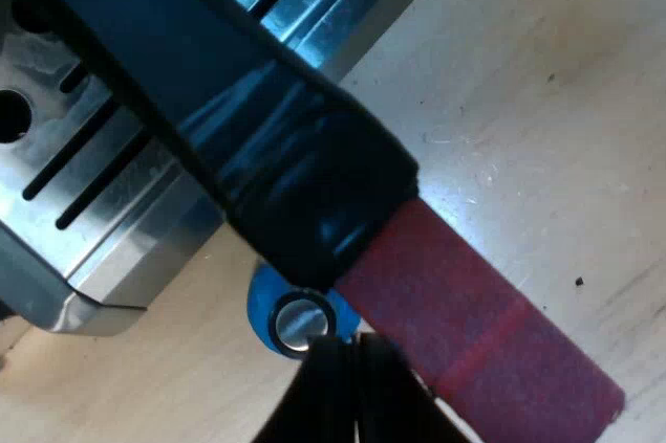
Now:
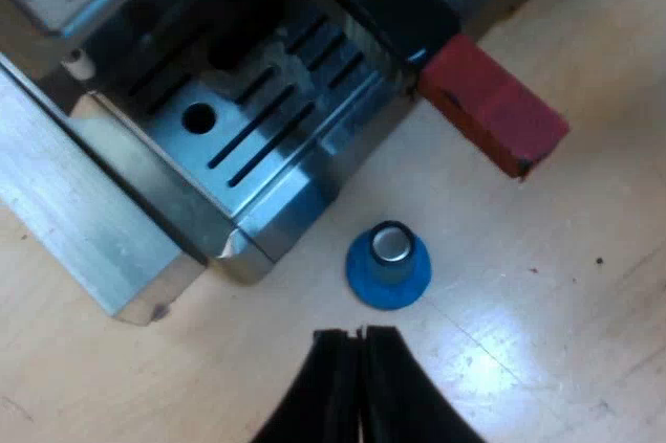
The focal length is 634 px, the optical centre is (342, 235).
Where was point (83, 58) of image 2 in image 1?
out of view
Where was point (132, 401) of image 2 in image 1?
out of view
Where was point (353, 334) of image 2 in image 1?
on the gripper
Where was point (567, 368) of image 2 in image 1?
hidden
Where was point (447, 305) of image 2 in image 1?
hidden
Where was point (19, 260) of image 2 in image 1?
out of view
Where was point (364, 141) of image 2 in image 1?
hidden
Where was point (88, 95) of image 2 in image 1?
out of view
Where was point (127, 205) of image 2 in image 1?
out of view
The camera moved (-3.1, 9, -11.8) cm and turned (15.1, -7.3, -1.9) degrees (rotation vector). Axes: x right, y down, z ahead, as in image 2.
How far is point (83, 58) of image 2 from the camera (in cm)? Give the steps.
Same point in image 1: out of view, so can't triangulate
Depth ≈ 32.8 cm
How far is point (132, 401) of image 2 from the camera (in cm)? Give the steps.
Same point in image 1: out of view, so can't triangulate
Depth ≈ 37.7 cm
